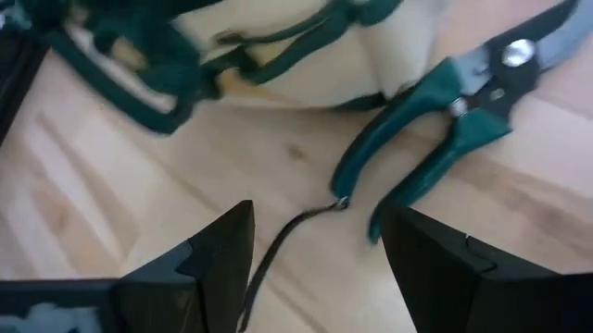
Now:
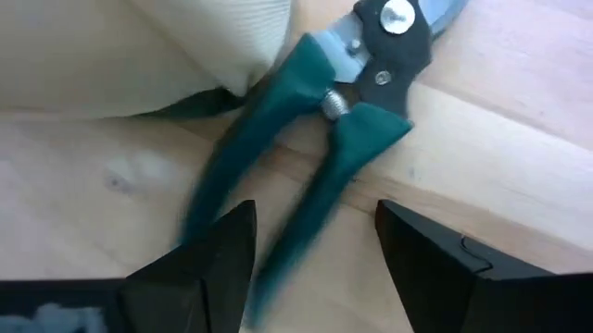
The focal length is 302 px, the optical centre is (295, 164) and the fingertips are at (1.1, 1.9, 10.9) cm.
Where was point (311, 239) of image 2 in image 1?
[421, 195]
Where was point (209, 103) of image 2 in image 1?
[366, 102]
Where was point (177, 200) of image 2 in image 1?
[333, 165]
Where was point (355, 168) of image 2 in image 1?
[465, 151]
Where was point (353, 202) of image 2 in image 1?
[463, 175]
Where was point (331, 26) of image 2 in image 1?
[465, 54]
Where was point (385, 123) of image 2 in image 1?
[492, 124]
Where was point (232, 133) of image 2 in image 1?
[375, 122]
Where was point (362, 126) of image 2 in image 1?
[475, 123]
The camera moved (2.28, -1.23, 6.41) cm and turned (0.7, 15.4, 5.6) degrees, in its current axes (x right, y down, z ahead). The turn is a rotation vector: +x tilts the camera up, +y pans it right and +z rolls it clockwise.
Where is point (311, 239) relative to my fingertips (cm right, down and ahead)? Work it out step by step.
Match in image 1: (421, 195)
Lens distortion: small
With the camera's turn undone = (421, 195) rotated by (-0.7, -15.4, -5.6) degrees = (336, 189)
Parallax in y = 189 - 239 = -50 px
Pixels from centre = 189 - 164 = 25 px
Depth = (focal length * move down - pixels from centre * move ahead) / parallax = (302 * (-1.23) - 25 * 6.41) / (-50) = (-371.46 - 160.25) / (-50) = -531.71 / (-50) = 10.6 cm
Right of the camera = (x - centre x) * depth / focal length = (311 - 295) * 10.6 / 302 = 0.6 cm
Down from the camera = (y - centre y) * depth / focal length = (239 - 164) * 10.6 / 302 = 2.6 cm
From the fingertips = (right, down, depth) - fingertips = (0.6, 2.6, 10.6) - (1.1, 1.9, 10.9) = (-0.5, 0.7, -0.3) cm
Between the fingers? yes
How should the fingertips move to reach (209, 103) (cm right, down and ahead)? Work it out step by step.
Match in image 1: (366, 102)
Lens distortion: small
With the camera's turn undone = (366, 102) rotated by (-0.7, -15.4, -5.6) degrees = (278, 105)
Parallax in x = 278 - 209 = 69 px
Pixels from centre = 278 - 295 = -17 px
Depth = (focal length * move right - pixels from centre * move ahead) / parallax = (302 * 2.28 - (-17) * 6.41) / 69 = (688.56 - (-108.97)) / 69 = 797.53 / 69 = 11.6 cm
Right of the camera = (x - centre x) * depth / focal length = (209 - 295) * 11.6 / 302 = -3.3 cm
Down from the camera = (y - centre y) * depth / focal length = (103 - 164) * 11.6 / 302 = -2.3 cm
From the fingertips = (right, down, depth) - fingertips = (-3.3, -2.3, 11.6) - (1.1, 1.9, 10.9) = (-4.4, -4.2, 0.7) cm
Between the fingers? no
